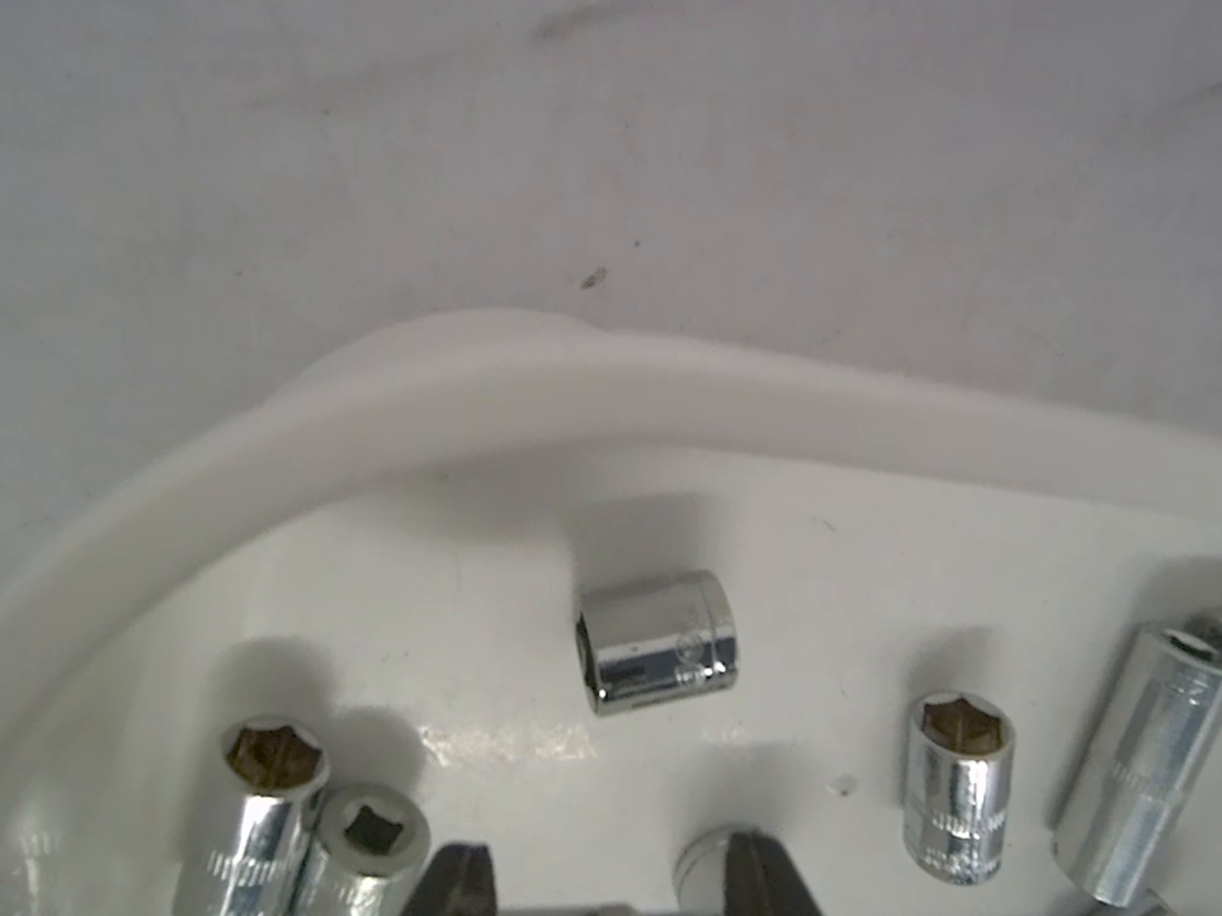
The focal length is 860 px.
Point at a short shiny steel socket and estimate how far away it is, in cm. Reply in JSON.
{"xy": [262, 791], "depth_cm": 11.2}
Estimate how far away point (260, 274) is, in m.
0.11
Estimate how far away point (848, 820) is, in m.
0.15
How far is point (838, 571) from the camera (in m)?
0.14
